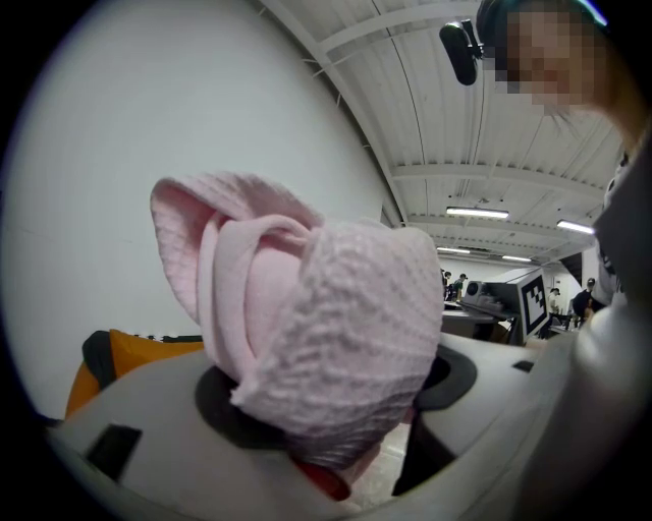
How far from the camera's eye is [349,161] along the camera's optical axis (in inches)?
65.92

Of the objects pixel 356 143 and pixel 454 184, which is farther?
pixel 454 184

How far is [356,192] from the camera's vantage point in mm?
1897

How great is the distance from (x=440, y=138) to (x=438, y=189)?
1.45 metres

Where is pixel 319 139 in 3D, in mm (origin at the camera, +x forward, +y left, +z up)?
(1210, 102, 1106)

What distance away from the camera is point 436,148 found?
1766 mm

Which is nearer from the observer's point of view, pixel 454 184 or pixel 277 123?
pixel 277 123

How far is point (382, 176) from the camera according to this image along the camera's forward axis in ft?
8.61

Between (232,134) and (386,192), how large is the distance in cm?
295.2

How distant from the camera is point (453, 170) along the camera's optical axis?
6.342 feet

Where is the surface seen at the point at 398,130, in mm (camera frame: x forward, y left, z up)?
(1688, -966, 1821)

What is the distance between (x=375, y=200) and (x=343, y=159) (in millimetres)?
1096

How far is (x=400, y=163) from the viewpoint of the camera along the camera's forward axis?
7.757 feet

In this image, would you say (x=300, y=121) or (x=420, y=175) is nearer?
(x=300, y=121)

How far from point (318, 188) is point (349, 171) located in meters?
0.67

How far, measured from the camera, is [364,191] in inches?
81.76

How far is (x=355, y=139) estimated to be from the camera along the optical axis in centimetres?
168.9

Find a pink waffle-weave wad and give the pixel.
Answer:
(317, 347)
